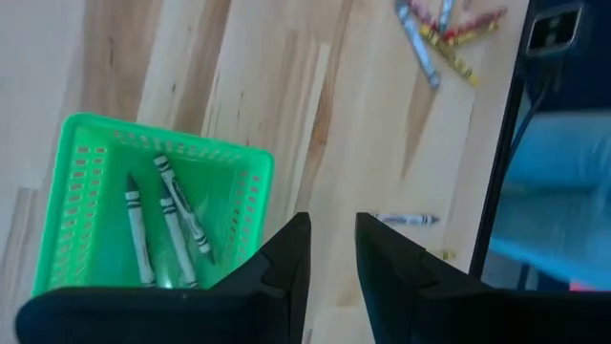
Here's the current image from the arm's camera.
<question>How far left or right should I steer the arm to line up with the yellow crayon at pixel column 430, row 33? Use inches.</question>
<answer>Right 4.3 inches</answer>
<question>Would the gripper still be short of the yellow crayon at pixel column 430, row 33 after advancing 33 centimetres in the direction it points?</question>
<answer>No</answer>
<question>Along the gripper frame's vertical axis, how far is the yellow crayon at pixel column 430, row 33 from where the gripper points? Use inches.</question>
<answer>Up 3.2 inches</answer>
